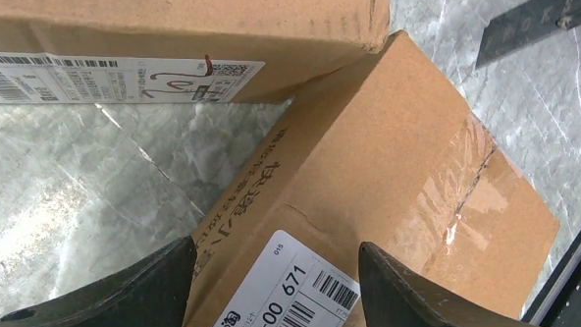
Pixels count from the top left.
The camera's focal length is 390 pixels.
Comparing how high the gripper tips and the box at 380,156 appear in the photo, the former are lower.
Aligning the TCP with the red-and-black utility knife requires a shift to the right.
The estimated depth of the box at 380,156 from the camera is 16.1 cm.
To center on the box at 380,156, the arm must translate right.
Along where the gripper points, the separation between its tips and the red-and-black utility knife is 6.7 cm.
